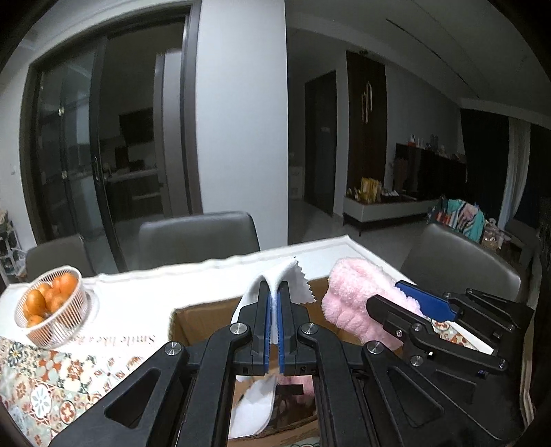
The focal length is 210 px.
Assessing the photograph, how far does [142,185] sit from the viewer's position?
2686 millimetres

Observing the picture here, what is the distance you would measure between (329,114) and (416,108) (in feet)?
4.891

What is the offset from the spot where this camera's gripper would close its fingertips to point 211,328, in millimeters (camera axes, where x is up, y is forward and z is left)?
(-72, 86, 70)

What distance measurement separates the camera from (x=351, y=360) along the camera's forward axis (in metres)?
0.064

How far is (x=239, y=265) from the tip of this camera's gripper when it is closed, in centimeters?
42.5

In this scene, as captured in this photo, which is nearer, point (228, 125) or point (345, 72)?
point (228, 125)

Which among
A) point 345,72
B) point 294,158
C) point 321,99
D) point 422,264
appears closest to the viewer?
point 422,264

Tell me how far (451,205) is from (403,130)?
2027 millimetres

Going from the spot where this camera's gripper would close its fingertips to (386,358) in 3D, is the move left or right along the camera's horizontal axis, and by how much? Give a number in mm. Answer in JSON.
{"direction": "right", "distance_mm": 40}

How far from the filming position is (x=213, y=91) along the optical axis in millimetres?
1017

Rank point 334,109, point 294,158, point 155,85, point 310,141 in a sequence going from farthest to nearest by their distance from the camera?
point 294,158
point 310,141
point 334,109
point 155,85

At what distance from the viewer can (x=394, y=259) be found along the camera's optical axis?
1833mm

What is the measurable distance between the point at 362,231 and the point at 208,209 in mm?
1842

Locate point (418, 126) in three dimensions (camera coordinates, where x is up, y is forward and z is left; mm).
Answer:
(1666, 2392, -2243)

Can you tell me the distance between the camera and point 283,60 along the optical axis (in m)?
1.036

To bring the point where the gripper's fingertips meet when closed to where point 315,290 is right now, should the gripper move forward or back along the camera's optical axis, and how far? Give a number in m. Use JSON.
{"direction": "forward", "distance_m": 0.118}

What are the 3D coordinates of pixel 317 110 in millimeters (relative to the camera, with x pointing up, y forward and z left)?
(1848, 2749, -663)

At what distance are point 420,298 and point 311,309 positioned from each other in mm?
159

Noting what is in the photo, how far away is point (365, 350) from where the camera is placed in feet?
0.202

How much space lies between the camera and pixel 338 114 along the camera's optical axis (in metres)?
2.277

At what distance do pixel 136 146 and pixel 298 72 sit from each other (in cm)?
284.4

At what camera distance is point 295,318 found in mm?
86

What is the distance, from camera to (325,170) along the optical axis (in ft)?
9.549

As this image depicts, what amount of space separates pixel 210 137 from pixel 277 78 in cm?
58.0

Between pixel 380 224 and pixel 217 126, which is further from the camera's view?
pixel 380 224

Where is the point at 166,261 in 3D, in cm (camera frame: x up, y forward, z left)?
(-8.0, 55.2, 30.5)

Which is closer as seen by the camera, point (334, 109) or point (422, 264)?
point (422, 264)
